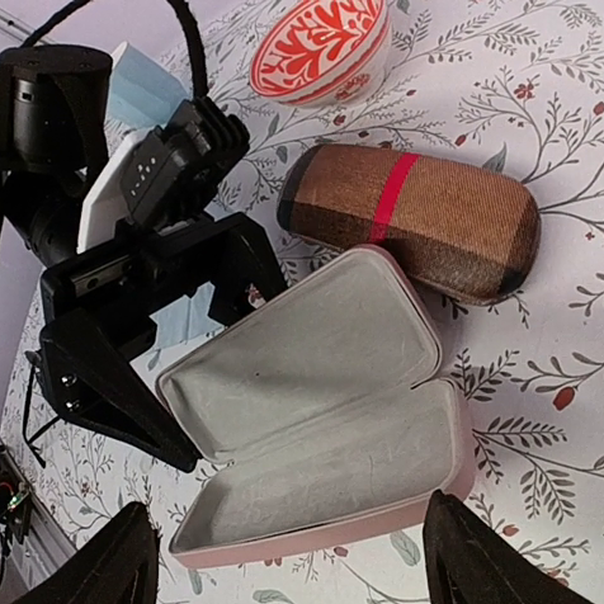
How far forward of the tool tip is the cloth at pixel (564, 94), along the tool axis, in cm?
15.5 cm
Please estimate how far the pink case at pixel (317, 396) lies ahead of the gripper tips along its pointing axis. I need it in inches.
4.2 in
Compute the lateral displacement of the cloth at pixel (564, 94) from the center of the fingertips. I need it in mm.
Right by 154 mm
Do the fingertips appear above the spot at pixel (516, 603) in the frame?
Yes
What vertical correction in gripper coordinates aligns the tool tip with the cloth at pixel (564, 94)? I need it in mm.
Up by 112 mm
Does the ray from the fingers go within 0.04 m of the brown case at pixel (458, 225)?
No
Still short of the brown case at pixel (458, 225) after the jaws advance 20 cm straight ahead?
No
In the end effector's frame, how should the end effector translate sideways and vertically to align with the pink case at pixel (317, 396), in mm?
Right by 15 mm, then down by 43 mm
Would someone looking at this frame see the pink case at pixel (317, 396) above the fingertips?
Yes
